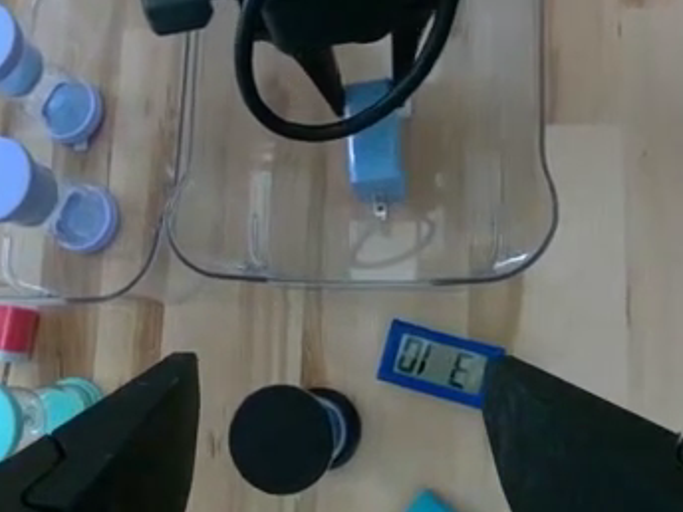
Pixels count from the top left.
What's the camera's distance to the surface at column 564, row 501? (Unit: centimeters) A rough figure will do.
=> The surface at column 564, row 501 sits about 8 centimeters away.
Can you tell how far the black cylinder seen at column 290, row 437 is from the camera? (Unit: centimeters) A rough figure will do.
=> Roughly 27 centimeters from the viewpoint.
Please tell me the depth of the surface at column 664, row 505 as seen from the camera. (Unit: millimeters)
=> That's 64 millimeters.
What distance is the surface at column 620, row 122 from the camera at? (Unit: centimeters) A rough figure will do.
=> Maybe 38 centimeters.
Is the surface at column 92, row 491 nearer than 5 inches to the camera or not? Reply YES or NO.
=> YES.
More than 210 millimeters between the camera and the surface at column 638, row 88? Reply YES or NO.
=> YES.
